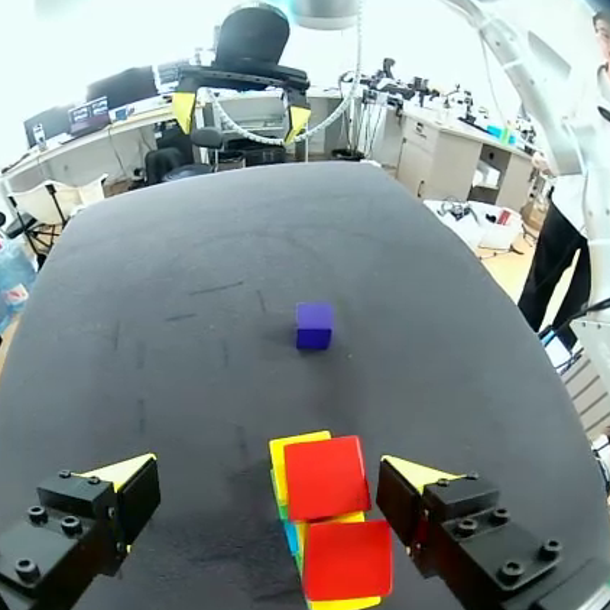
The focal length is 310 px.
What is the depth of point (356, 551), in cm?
8.6
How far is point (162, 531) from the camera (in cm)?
19.1
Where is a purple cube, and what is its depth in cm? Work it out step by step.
Location: (315, 314)
Opposite edges: (314, 302), (314, 349)
Span in the image = 349 − 302 = 47 px
Real span ≈ 4.2 cm
Distance = focal length × real span / span in the image = 310 × 4.2 / 47 = 27.7 cm
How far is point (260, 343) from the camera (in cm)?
29.2
